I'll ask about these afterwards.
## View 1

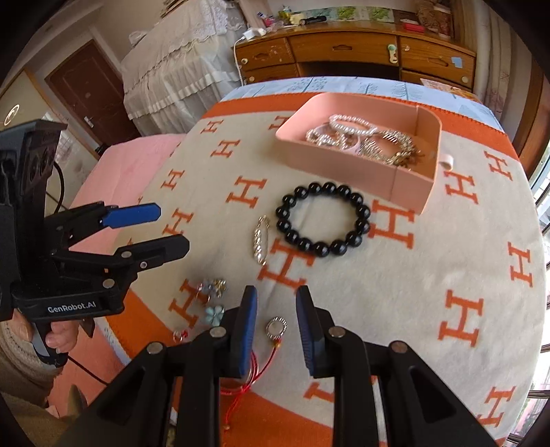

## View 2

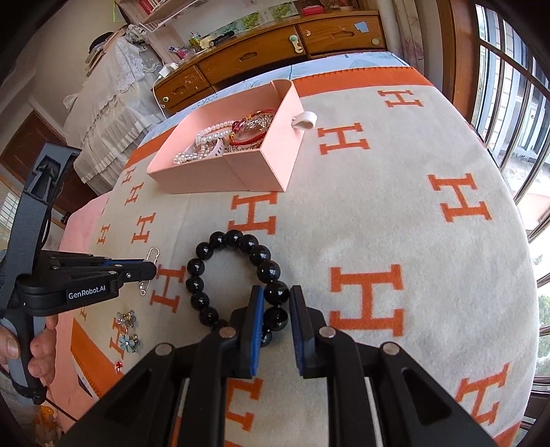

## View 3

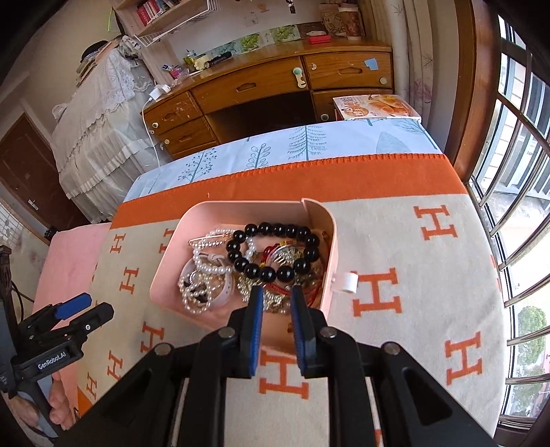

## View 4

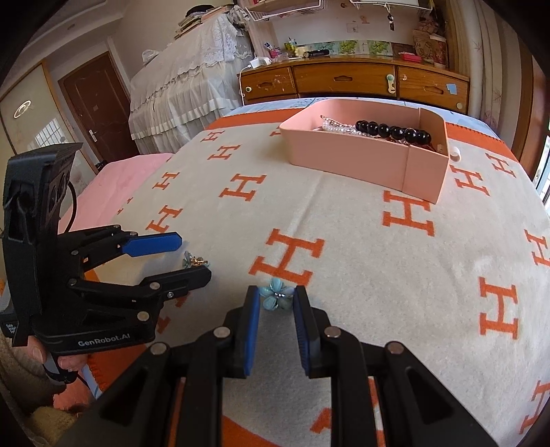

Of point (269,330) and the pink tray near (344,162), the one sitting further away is the pink tray near (344,162).
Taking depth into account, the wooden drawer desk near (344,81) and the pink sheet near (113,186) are 1.25 meters apart.
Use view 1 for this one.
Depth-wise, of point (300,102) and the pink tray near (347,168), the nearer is the pink tray near (347,168).
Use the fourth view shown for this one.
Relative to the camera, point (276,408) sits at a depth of 0.09 meters.
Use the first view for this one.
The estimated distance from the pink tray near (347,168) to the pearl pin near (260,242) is 0.12 meters.
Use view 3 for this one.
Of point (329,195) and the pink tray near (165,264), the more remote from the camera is point (329,195).
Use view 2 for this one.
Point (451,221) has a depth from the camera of 0.11 meters.
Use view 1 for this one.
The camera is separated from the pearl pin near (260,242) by 0.22 meters.
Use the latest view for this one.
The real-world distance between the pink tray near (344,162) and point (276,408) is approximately 0.21 meters.
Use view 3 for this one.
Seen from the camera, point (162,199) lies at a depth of 0.36 meters.
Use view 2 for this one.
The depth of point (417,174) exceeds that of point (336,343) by 0.06 meters.
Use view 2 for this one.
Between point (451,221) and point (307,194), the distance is 0.12 meters.
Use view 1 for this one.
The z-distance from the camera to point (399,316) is 0.14 meters.
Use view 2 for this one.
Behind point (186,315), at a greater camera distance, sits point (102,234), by 0.16 meters.
